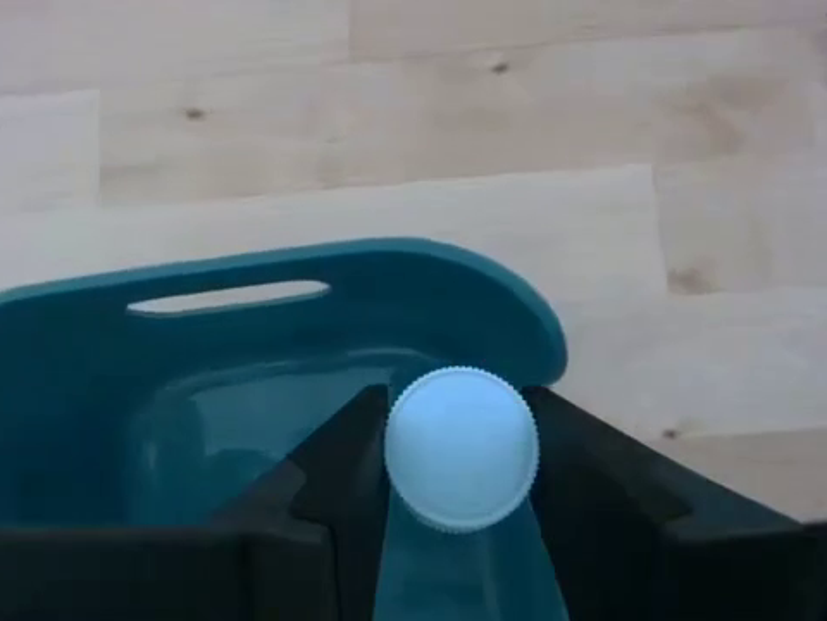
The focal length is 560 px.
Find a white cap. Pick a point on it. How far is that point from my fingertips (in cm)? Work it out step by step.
Where the fingertips would meet: at (459, 413), depth ≈ 11.0 cm
White cap: at (462, 449), depth ≈ 9.3 cm
Forward = object depth - fingertip depth = 9.3 - 11.0 = -1.7 cm
Right of the fingertips ≈ -0.1 cm
Down from the fingertips ≈ 0.3 cm
Distance = √(forward² + right² + down²) = √((-1.7)² + (-0.1)² + 0.3²) = 1.7 cm
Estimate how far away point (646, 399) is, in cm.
18.2
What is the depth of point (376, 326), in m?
0.16
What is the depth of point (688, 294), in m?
0.19
